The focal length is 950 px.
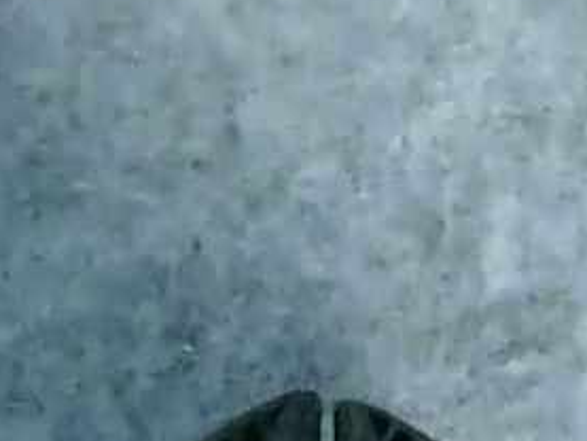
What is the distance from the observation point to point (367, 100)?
14.3cm

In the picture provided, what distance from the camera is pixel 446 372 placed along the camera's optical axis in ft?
0.443

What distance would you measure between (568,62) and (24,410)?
0.095 metres

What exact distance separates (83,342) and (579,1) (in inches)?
3.52

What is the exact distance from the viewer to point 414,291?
138 millimetres

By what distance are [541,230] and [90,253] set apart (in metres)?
0.067

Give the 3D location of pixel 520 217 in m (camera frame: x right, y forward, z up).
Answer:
(0.033, 0.137, 0.000)

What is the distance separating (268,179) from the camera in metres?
0.144

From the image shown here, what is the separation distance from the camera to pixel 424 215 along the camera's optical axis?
5.48 inches

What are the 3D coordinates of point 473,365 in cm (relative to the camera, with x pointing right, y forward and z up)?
(2.6, 13.5, -2.1)

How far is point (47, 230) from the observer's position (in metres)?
0.148

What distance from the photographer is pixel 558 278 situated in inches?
5.30

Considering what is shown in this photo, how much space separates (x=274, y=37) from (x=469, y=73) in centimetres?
3.0

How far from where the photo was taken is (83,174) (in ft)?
0.486

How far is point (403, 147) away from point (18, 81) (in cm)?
6.0

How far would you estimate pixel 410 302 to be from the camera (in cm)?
13.8

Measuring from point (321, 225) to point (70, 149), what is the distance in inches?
1.57

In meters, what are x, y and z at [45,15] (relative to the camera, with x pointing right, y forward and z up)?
(-0.038, 0.153, 0.032)
